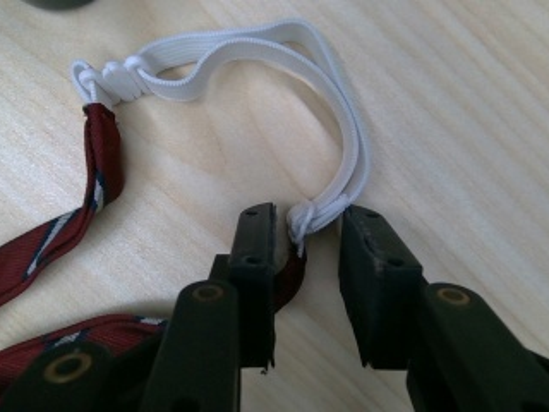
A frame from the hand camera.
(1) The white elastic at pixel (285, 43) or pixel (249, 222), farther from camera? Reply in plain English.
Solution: My answer is the white elastic at pixel (285, 43).
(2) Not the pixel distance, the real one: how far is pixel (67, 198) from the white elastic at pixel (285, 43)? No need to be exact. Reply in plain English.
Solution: roughly 80 millimetres
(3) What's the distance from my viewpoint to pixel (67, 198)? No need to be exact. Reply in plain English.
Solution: I'd estimate 111 millimetres.
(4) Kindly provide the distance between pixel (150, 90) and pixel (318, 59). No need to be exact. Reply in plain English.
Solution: Roughly 50 millimetres in a straight line.
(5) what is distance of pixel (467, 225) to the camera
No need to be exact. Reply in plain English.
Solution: About 116 millimetres.
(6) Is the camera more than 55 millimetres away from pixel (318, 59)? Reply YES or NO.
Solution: YES.
